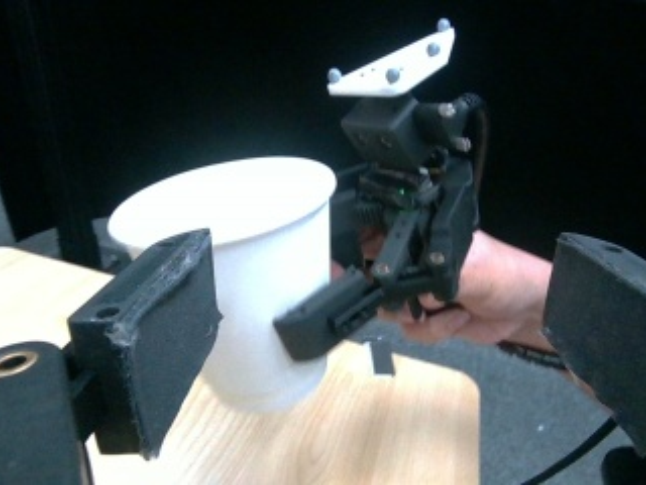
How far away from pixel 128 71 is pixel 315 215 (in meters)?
1.404

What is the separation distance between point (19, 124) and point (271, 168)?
133.6cm

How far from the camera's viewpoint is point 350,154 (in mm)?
1219

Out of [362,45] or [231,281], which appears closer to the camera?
[231,281]

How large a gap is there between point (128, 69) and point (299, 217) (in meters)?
1.411

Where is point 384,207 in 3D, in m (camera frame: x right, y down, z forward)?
(0.033, -0.019, 0.229)

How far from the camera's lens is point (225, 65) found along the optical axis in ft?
4.034

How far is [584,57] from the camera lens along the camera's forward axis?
82.5cm

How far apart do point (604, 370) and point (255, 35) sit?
4.077 ft

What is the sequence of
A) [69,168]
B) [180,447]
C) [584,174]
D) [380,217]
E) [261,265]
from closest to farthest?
[261,265]
[380,217]
[180,447]
[584,174]
[69,168]

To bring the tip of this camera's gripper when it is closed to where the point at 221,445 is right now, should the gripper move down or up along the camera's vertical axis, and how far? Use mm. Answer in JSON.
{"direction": "down", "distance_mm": 152}

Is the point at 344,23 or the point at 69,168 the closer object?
the point at 344,23

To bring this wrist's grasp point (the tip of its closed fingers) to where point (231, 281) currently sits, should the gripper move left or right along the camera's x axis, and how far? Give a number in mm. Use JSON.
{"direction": "left", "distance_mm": 47}

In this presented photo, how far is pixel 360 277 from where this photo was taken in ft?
0.584

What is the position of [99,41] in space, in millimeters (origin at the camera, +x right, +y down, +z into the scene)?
(-659, -595, 1318)

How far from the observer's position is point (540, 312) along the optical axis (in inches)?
10.49

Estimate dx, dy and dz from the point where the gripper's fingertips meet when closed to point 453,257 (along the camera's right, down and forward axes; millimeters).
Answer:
(41, -1, 70)

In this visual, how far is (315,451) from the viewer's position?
0.347 metres

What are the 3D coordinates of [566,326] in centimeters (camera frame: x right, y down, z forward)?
(5.2, 1.8, 9.0)

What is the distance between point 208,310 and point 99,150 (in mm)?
1563

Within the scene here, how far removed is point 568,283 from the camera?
90mm

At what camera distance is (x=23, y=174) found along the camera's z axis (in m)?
1.308

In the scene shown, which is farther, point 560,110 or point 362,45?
point 362,45

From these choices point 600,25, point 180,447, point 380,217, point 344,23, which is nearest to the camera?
point 380,217

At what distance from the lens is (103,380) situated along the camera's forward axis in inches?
2.67

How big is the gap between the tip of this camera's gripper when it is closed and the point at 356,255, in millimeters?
137

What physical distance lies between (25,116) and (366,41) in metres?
0.946
